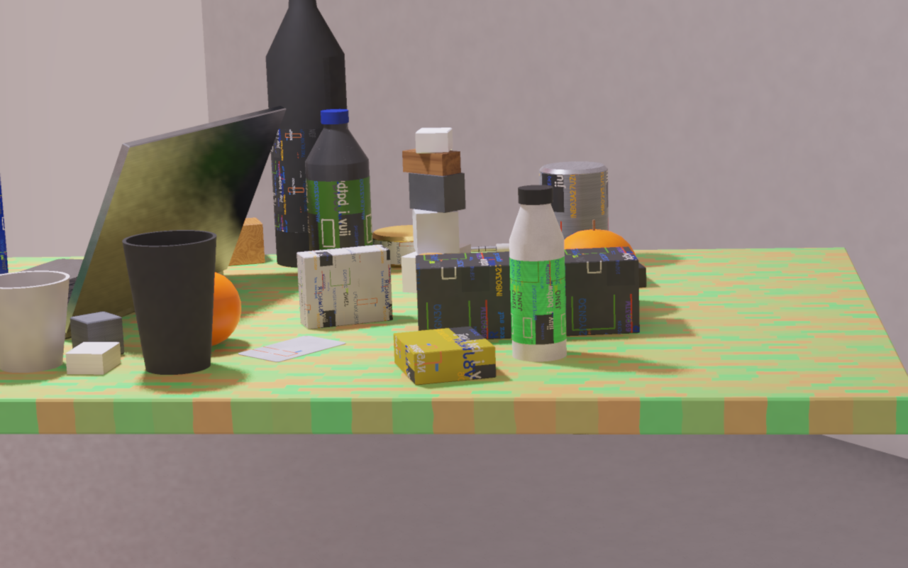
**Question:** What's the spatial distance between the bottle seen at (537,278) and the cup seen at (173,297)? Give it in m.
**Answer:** 0.31

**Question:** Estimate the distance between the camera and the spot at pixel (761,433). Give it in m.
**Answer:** 1.42

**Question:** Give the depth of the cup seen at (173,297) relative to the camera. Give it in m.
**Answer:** 1.53

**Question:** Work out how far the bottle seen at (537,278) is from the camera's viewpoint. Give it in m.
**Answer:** 1.54

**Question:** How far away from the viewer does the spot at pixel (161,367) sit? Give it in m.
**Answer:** 1.56

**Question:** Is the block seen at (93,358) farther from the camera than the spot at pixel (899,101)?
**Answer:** no

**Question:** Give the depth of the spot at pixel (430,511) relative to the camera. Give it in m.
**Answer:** 3.92

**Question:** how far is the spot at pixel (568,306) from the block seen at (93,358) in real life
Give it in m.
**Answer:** 0.43

